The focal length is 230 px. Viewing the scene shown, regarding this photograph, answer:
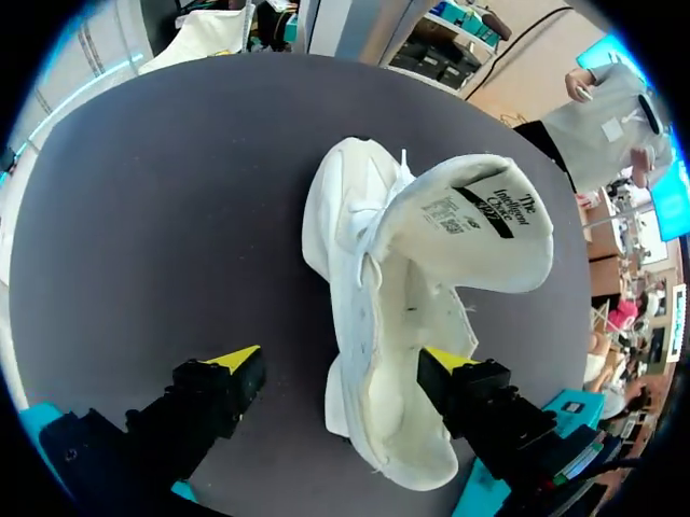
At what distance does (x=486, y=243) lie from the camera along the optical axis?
0.08 m

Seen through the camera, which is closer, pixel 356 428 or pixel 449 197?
pixel 449 197

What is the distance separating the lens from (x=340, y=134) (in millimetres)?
240

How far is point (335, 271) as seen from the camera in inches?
5.63

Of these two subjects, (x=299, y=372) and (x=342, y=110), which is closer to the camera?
(x=299, y=372)

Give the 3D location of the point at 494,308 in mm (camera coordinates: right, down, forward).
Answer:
(202, 60, 252)

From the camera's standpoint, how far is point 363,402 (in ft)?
0.35

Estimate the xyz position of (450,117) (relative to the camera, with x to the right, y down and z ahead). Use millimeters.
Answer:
(185, -251, 302)

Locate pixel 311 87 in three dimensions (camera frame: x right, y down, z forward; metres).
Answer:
(-0.044, -0.245, 0.246)

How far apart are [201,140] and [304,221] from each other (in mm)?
169

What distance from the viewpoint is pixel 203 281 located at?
182mm

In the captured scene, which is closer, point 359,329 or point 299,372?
point 359,329

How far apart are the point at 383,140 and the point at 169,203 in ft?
0.85

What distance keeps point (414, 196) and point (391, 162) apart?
11.8cm

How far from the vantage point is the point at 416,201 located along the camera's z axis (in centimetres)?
8.5

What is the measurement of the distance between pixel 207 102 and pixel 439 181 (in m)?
0.32

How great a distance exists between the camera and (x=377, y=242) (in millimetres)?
106

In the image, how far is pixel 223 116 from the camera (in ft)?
0.69

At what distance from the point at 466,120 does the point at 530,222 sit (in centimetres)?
39.2

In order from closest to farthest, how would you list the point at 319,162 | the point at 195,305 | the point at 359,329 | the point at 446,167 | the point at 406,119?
the point at 446,167
the point at 359,329
the point at 195,305
the point at 319,162
the point at 406,119

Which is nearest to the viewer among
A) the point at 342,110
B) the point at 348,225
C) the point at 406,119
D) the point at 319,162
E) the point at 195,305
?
the point at 348,225

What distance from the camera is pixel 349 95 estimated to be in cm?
25.8

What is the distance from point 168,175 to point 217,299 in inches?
6.08
